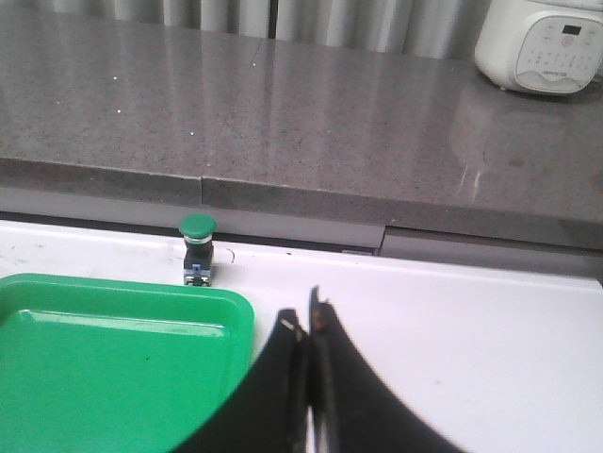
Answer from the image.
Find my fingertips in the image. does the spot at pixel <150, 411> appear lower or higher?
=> Lower.
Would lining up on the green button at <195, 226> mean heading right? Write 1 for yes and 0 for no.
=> 0
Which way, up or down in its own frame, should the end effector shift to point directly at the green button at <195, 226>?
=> Down.
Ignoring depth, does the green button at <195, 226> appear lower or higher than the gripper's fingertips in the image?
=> Higher.
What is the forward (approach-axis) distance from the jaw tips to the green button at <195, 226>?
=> 35.2 centimeters.
